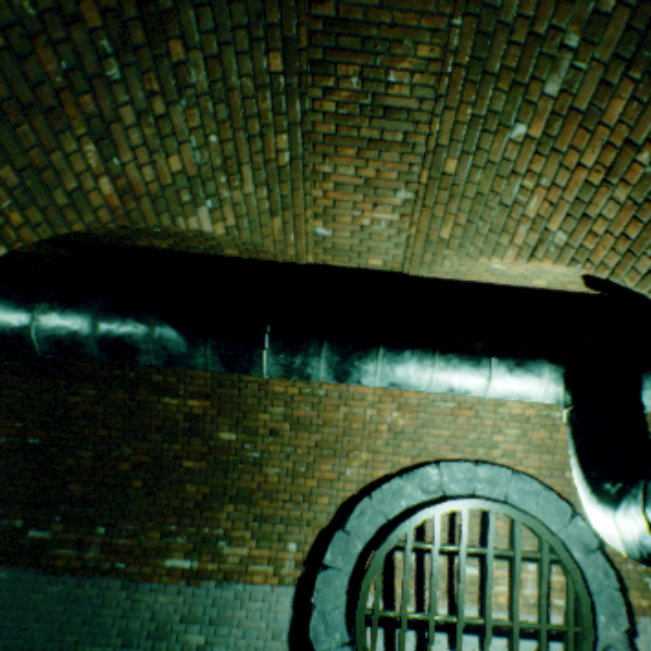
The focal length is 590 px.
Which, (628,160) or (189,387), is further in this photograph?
(189,387)

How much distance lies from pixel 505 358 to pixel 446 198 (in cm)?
158

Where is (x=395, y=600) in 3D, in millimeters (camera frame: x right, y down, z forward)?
(810, 3114, 6524)

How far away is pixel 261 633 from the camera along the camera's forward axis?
21.0 feet

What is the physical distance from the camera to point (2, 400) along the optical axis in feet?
23.6

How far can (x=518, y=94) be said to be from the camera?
137 inches

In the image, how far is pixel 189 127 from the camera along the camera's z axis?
387cm

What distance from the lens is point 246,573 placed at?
263 inches

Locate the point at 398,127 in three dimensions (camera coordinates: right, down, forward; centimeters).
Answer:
(51, -134, 398)

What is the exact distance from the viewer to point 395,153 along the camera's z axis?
4.18 meters

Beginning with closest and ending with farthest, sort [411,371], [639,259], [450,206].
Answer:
[639,259], [450,206], [411,371]

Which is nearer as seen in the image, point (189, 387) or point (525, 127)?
point (525, 127)

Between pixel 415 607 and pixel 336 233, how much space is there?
432 centimetres

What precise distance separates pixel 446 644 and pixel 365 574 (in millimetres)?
1257

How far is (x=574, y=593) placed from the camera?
6.14 m

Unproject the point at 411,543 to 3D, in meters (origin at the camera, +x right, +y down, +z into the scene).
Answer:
(0.96, 2.38, 6.29)

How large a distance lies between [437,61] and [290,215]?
1.78 metres

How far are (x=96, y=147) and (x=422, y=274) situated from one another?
289 cm

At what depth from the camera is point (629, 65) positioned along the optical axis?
294 centimetres

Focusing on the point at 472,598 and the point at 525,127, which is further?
the point at 472,598

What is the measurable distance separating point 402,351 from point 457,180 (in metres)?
1.60

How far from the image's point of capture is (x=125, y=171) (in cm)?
389

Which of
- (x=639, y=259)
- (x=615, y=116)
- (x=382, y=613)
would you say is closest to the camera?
(x=615, y=116)
